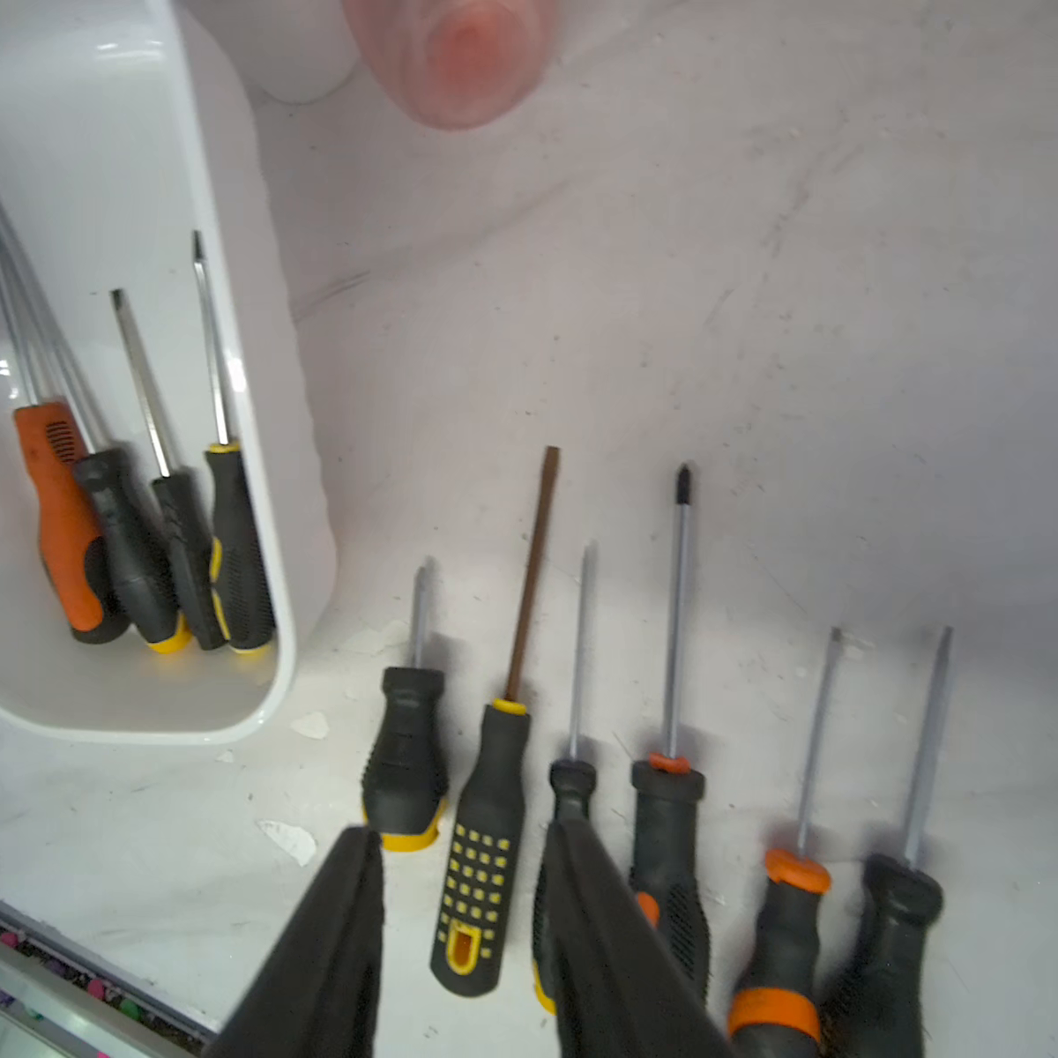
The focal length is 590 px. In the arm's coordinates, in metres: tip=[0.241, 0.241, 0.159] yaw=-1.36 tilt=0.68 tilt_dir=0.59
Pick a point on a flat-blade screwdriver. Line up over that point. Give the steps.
Flat-blade screwdriver: pixel (666, 780)
Where the gripper would land: (567, 725)
Error right in the image ≈ 0.035 m
Error up in the image ≈ -0.013 m
Image right, in the arm's axes = (cos(yaw), sin(yaw)) = (cos(-1.36), sin(-1.36)) = (0.209, -0.978)
Image up, in the arm's axes = (-sin(yaw), cos(yaw)) = (0.978, 0.209)
Move = error right × image right + error up × image up = 0.035 × (0.209, -0.978) + (-0.013) × (0.978, 0.209) = (-0.005, -0.037) m
New position = tip + move = (0.241, 0.241) + (-0.005, -0.037) = (0.236, 0.204) m
Distance to move = √((-0.005)² + (-0.037)²) = 0.037 m
Lined up before the move (within 0.02 m)? 0.037 ≥ 0.02, so no
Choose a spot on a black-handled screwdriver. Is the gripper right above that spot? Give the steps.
Black-handled screwdriver: pixel (571, 777)
Where the gripper would land: (567, 725)
Error right in the image ≈ 0.003 m
Error up in the image ≈ -0.015 m
Image right, in the arm's axes = (cos(yaw), sin(yaw)) = (cos(-1.36), sin(-1.36)) = (0.209, -0.978)
Image up, in the arm's axes = (-sin(yaw), cos(yaw)) = (0.978, 0.209)
Move = error right × image right + error up × image up = 0.003 × (0.209, -0.978) + (-0.015) × (0.978, 0.209) = (-0.014, -0.006) m
New position = tip + move = (0.241, 0.241) + (-0.014, -0.006) = (0.227, 0.235) m
Distance to move = √((-0.014)² + (-0.006)²) = 0.015 m
Lined up (within 0.02 m)? 0.015 < 0.02, so yes
